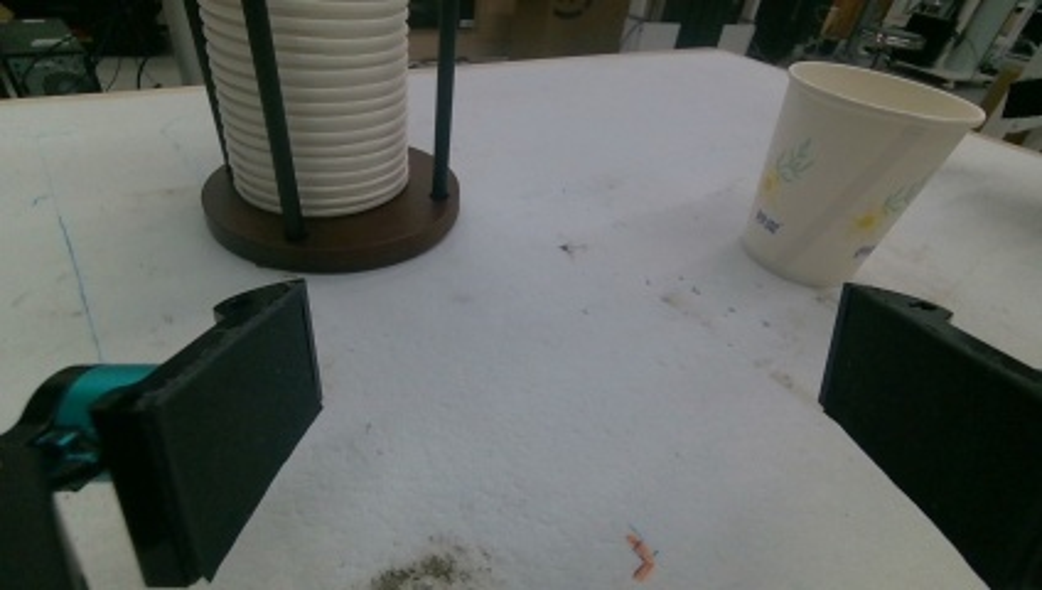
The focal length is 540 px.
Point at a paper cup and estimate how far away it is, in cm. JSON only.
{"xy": [871, 129], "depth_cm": 19.2}
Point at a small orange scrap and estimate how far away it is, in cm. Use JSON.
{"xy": [645, 559], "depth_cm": 12.9}
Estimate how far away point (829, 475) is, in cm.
15.7
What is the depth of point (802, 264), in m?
0.236
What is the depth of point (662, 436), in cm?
16.1
